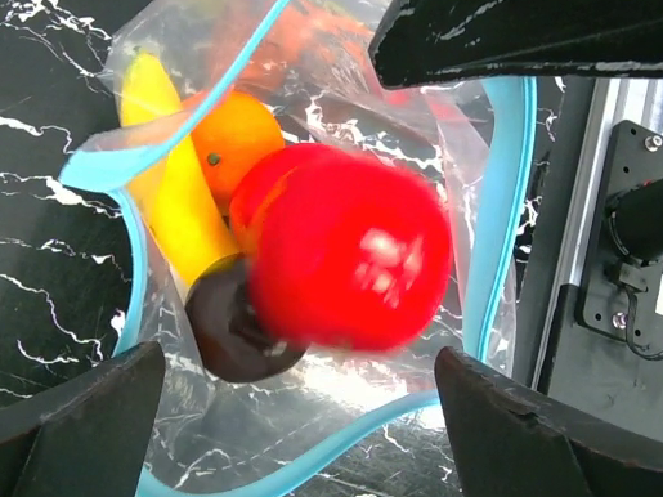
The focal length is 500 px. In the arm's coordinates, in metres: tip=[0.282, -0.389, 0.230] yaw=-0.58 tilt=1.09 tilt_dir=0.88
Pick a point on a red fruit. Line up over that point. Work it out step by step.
Red fruit: pixel (353, 260)
Going straight down, the gripper lands at: (262, 373)
Gap right in the picture ≈ 0.021 m
Gap up in the picture ≈ 0.035 m
Picture right, in the arm's axes = (cos(yaw), sin(yaw)) = (cos(-0.58), sin(-0.58)) = (0.836, -0.548)
Picture up, in the arm's axes = (-sin(yaw), cos(yaw)) = (0.548, 0.836)
Move = gap right · picture right + gap up · picture up = 0.021 · (0.836, -0.548) + 0.035 · (0.548, 0.836) = (0.037, 0.018) m
Goal = tip + move = (0.282, -0.389) + (0.037, 0.018) = (0.319, -0.371) m
Distance to move = √(0.037² + 0.018²) = 0.041 m
Lined up already (within 0.02 m)? 0.041 ≥ 0.02, so no
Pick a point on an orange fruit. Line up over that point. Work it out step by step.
Orange fruit: pixel (240, 131)
Going straight down, the gripper lands at: (262, 373)
Gap right in the picture ≈ -0.012 m
Gap up in the picture ≈ 0.138 m
Picture right, in the arm's axes = (cos(yaw), sin(yaw)) = (cos(-0.58), sin(-0.58)) = (0.836, -0.548)
Picture up, in the arm's axes = (-sin(yaw), cos(yaw)) = (0.548, 0.836)
Move = gap right · picture right + gap up · picture up = -0.012 · (0.836, -0.548) + 0.138 · (0.548, 0.836) = (0.066, 0.122) m
Goal = tip + move = (0.282, -0.389) + (0.066, 0.122) = (0.348, -0.267) m
Distance to move = √(0.066² + 0.122²) = 0.139 m
Lined up already (within 0.02 m)? 0.139 ≥ 0.02, so no
